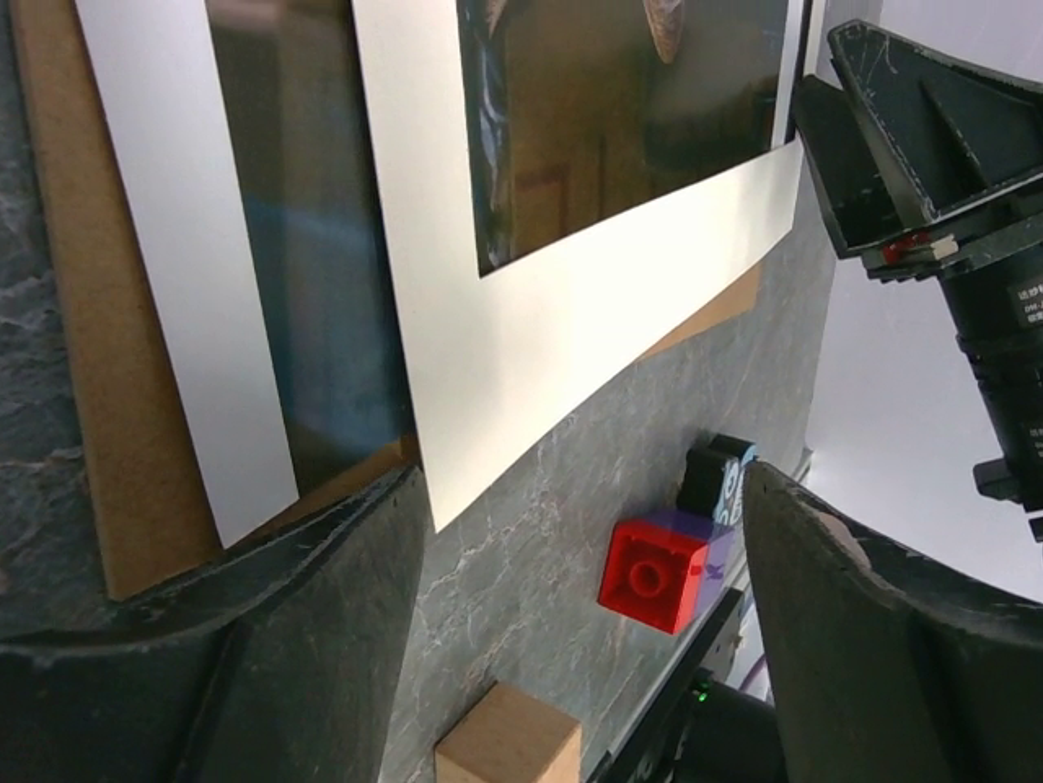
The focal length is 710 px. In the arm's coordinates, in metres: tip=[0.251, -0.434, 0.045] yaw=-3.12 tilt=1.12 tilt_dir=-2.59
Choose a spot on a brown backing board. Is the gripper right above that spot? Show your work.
Brown backing board: pixel (101, 408)
Going straight down, the gripper lands at: (461, 448)
Offset right in the picture ≈ -0.069 m
Offset up in the picture ≈ 0.039 m
Picture right, in the arm's axes = (cos(yaw), sin(yaw)) = (cos(-3.12), sin(-3.12)) = (-1.000, -0.022)
Picture up, in the arm's axes = (-sin(yaw), cos(yaw)) = (0.022, -1.000)
Move = offset right × picture right + offset up × picture up = -0.069 × (-1.000, -0.022) + 0.039 × (0.022, -1.000) = (0.070, -0.037) m
New position = tip + move = (0.251, -0.434) + (0.070, -0.037) = (0.321, -0.471) m
Length of the move = √(0.070² + (-0.037)²) = 0.079 m
Lined up (within 0.02 m)? 0.079 ≥ 0.02, so no
